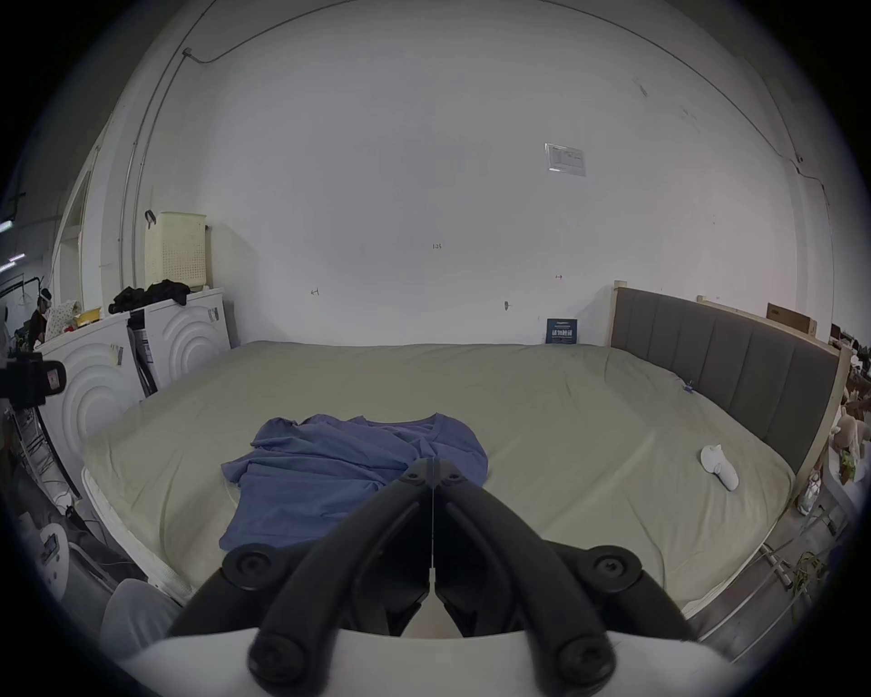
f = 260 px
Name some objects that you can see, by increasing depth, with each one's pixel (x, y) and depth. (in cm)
1. blue shirt: [297, 482], 35.8 cm
2. dark blue box: [561, 331], 124.4 cm

